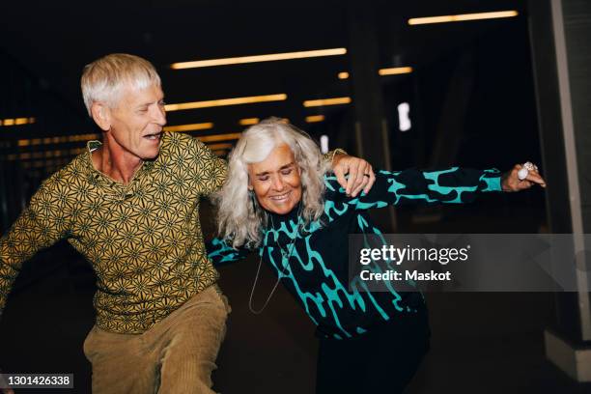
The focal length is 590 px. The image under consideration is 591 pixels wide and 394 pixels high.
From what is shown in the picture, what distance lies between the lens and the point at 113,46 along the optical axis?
11672mm

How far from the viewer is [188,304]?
2.20 metres

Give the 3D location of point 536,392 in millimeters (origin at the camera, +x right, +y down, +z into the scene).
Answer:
(1471, 1193, 3625)

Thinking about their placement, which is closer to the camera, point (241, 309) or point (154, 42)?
point (241, 309)

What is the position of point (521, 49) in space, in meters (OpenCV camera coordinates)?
(5.70, -3.71, 14.95)

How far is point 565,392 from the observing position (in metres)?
3.59

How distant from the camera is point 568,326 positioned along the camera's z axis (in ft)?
13.1

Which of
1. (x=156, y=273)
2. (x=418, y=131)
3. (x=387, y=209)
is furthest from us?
(x=418, y=131)

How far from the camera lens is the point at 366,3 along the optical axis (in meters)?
10.6

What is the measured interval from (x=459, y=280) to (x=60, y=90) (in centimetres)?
1299

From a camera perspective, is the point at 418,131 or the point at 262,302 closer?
the point at 262,302

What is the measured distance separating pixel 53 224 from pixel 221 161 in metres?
0.69

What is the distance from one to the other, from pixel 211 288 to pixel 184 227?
26 centimetres

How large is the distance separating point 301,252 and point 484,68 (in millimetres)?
15808

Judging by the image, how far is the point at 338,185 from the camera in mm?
2301

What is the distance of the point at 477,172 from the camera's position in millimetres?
2225

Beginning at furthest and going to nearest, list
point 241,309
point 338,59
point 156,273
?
point 338,59 → point 241,309 → point 156,273

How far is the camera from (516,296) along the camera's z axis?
6.38 meters

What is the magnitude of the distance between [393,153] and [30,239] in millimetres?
21213

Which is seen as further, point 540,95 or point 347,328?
point 540,95

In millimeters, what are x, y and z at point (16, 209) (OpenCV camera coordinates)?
(-5618, 243, 11977)

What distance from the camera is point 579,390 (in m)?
3.60

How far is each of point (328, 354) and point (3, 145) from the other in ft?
33.4
